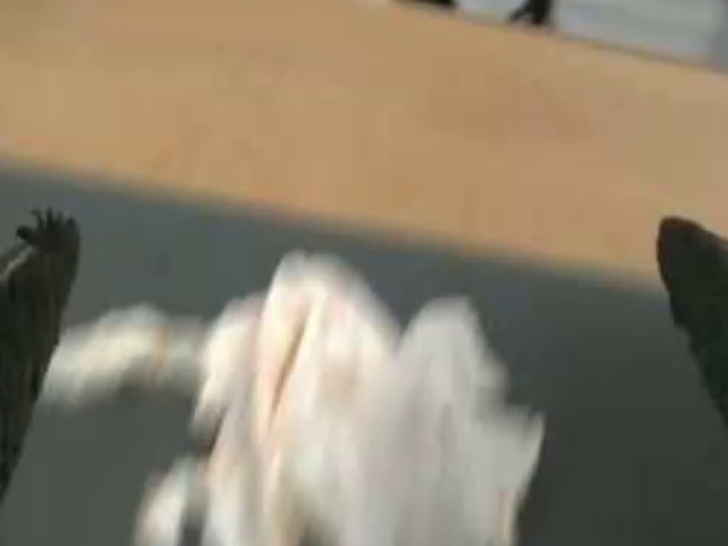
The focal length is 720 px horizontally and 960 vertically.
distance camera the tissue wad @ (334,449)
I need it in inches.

Looks like 7.7 in.

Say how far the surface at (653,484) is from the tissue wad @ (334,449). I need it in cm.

It's about 11.0 cm.

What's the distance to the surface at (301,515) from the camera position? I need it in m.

Roughly 0.196 m.

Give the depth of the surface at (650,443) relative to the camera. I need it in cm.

Looks like 25.0 cm.

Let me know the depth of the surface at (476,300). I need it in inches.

Depth: 11.3 in.

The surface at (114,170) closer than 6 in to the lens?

No.

